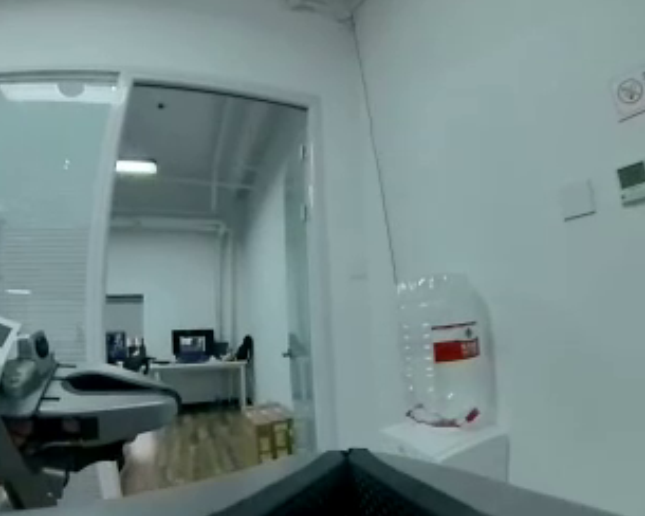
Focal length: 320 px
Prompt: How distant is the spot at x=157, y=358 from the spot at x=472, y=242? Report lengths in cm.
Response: 460.9 centimeters

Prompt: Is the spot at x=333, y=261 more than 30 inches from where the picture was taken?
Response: Yes

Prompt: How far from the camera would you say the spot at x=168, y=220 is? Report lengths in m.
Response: 4.666 meters

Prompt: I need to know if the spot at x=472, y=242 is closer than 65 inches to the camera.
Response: Yes

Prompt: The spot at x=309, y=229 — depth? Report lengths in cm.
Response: 150.2 centimeters

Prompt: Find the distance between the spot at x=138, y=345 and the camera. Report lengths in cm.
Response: 417.8 centimeters

